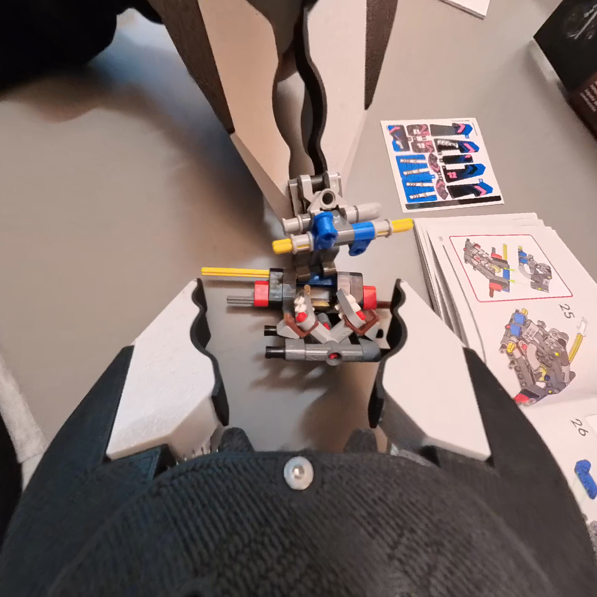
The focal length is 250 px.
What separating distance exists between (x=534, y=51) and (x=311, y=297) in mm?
330

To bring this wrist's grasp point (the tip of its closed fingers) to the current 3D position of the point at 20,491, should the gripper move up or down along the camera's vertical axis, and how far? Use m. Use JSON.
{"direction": "down", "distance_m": 0.116}

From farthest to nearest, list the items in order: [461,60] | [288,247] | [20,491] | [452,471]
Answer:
1. [461,60]
2. [20,491]
3. [288,247]
4. [452,471]

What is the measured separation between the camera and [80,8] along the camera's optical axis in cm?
14.4

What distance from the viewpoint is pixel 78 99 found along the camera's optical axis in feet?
0.555

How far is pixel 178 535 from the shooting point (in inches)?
1.65

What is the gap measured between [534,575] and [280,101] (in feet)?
0.817

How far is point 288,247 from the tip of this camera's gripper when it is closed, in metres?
0.061

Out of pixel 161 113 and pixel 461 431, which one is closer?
pixel 461 431

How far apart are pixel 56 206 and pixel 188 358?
0.509 ft

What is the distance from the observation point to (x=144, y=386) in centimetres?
7.1

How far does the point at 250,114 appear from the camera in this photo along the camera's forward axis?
10.5 cm

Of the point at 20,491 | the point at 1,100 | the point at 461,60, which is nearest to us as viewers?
the point at 20,491

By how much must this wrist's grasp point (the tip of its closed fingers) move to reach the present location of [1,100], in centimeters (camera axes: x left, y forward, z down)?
(19.3, 1.0, -11.4)

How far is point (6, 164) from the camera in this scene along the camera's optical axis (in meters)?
0.155

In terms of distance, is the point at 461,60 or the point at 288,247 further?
the point at 461,60

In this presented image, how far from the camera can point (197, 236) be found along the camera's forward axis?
0.527 ft

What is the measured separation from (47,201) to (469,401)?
234 mm

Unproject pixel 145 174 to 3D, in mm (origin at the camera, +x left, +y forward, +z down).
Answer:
(101, 164, -81)

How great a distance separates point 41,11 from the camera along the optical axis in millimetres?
139

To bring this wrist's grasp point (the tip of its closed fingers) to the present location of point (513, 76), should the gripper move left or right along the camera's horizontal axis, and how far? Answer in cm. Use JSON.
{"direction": "right", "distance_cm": 19.1}

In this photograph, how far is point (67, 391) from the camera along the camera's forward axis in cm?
13.4

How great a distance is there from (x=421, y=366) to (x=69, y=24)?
0.261 metres

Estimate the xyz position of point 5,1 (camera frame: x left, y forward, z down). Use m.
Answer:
(0.155, 0.133, -0.158)

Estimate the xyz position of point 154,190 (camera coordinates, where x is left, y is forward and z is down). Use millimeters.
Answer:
(94, 163, -70)

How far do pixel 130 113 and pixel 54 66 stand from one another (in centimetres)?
6.0

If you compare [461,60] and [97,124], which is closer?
[97,124]
